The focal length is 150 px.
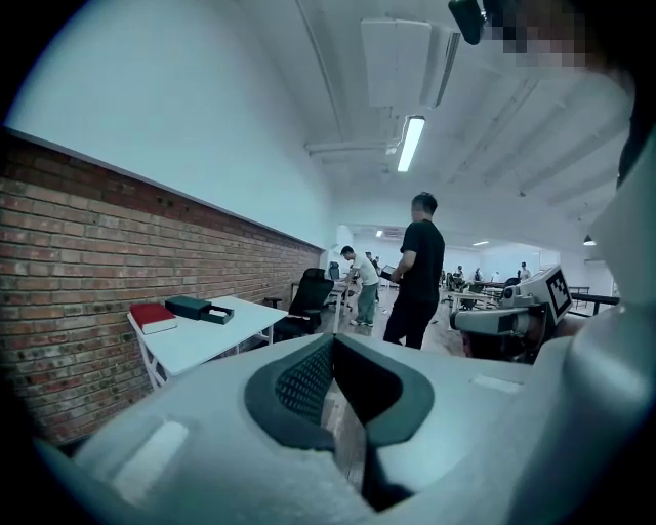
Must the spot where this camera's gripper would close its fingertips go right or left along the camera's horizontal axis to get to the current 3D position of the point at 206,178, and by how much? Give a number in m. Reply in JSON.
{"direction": "left", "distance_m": 0.781}

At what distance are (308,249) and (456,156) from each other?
336.4cm

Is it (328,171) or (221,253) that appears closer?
(221,253)

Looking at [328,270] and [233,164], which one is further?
[328,270]

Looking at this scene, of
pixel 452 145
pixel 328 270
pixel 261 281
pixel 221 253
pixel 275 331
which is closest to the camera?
pixel 221 253

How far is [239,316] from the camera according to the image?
0.841m

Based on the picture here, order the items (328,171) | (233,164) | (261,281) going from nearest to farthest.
(233,164), (261,281), (328,171)

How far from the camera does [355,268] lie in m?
2.830

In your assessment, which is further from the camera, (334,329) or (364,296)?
(364,296)

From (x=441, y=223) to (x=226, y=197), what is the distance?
3.830 meters

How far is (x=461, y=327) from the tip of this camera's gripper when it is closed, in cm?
16.5

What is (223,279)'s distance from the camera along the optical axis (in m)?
1.140

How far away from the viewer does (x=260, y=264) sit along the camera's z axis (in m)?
1.612

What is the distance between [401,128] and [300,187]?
155.0 cm

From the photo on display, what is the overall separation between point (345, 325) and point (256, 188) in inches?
100.48

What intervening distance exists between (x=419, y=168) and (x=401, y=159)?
1.097 meters

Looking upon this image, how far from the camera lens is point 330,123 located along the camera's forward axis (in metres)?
1.836

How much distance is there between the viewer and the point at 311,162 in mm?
2222

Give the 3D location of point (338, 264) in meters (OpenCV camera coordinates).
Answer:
(0.227, 0.101, 3.914)

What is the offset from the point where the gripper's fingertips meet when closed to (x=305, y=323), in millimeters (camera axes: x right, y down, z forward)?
(-264, 630, 1468)

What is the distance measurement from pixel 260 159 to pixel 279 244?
40.52 inches

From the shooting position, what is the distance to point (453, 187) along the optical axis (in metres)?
2.838

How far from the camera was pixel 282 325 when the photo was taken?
1.473 m

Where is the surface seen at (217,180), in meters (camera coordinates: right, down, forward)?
(-0.751, -0.531, 0.835)

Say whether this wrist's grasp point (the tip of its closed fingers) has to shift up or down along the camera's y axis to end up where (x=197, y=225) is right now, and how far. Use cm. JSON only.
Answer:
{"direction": "up", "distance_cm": 29.6}

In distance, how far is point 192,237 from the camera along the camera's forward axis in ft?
2.746

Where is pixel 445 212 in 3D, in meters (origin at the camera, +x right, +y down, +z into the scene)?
(2.602, -1.068, 2.929)
